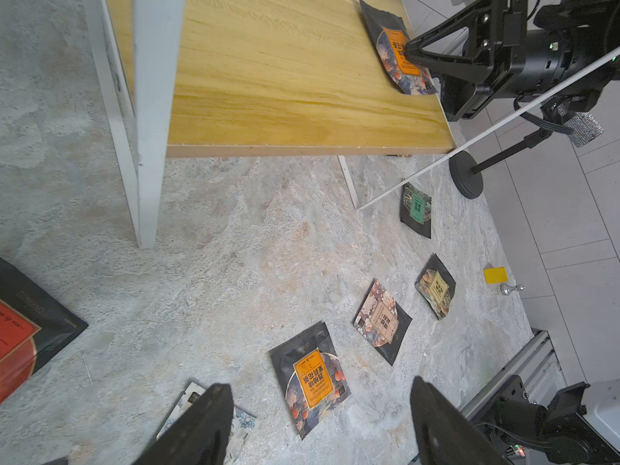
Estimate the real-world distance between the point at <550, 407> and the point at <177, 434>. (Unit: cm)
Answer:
53.6 cm
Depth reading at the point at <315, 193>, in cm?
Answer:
37.1 cm
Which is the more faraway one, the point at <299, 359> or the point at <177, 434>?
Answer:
the point at <299, 359>
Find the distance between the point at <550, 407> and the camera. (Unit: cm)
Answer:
36.3 cm
